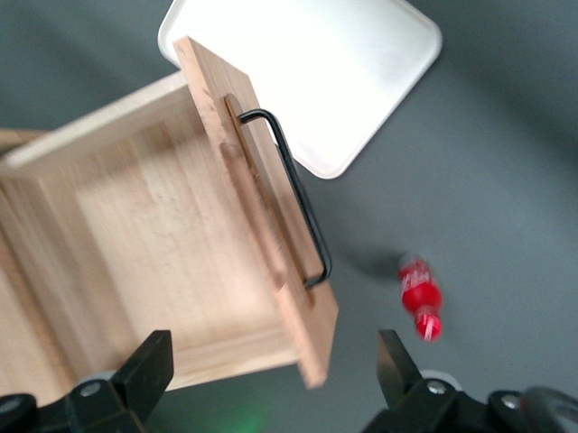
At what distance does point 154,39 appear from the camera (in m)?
0.586

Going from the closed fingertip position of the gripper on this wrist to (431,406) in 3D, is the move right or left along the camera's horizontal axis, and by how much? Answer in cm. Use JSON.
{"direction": "right", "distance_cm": 4.5}

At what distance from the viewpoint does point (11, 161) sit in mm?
355

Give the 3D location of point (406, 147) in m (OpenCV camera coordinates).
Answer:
(0.174, -0.106, 0.530)

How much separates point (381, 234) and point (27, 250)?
467 mm

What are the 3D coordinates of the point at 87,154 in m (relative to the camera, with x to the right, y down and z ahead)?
(-0.245, -0.074, 0.411)

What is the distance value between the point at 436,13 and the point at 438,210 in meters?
0.283

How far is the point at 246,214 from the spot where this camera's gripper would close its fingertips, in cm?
14.8

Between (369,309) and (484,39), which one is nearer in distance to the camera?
(484,39)

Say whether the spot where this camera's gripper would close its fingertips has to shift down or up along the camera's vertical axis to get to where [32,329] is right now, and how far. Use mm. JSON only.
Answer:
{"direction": "down", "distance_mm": 55}

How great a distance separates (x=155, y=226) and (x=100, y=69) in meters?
0.388

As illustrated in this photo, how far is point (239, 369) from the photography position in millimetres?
355

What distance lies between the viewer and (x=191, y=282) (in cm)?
42.3

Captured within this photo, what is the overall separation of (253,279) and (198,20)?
17.26 inches

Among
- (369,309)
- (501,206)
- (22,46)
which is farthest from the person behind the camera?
(22,46)

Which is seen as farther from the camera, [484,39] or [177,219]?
[484,39]

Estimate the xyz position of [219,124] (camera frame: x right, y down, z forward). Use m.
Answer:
(-0.057, -0.072, 0.269)

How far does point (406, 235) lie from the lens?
0.557 metres

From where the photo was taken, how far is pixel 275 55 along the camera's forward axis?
0.546 meters

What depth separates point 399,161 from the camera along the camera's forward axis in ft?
1.762

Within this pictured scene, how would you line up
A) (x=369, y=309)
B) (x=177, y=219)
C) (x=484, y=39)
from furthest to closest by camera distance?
1. (x=369, y=309)
2. (x=484, y=39)
3. (x=177, y=219)

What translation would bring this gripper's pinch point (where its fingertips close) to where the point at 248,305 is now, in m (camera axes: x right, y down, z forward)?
(-0.043, 0.051, 0.256)

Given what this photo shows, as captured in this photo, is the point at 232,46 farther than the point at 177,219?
Yes

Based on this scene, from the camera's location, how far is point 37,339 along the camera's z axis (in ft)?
1.086

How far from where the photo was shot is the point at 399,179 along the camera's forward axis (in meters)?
0.542

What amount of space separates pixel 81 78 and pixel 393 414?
75.0cm

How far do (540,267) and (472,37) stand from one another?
0.353 m
